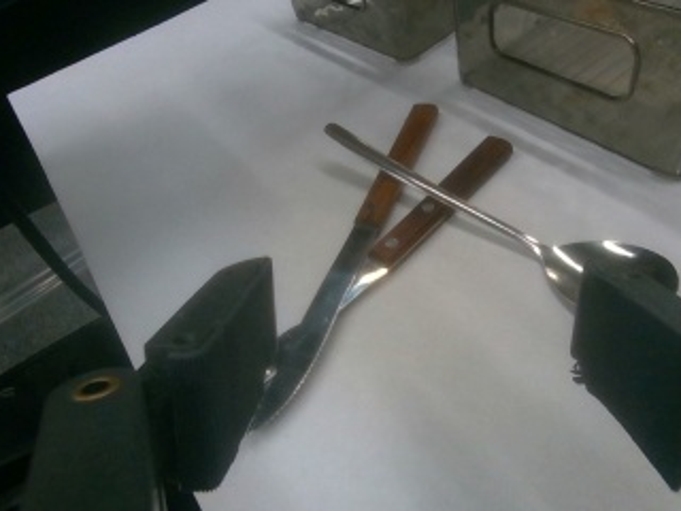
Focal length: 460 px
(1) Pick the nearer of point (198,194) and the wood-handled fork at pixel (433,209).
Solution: The wood-handled fork at pixel (433,209)
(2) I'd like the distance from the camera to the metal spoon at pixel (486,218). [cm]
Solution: 21.5 cm
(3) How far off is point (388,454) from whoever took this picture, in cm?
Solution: 16.7 cm
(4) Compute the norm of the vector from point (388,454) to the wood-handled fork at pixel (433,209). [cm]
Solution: 11.2 cm
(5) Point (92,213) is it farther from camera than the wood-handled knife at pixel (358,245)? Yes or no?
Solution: Yes
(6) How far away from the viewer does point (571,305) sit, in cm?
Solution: 18.2 cm
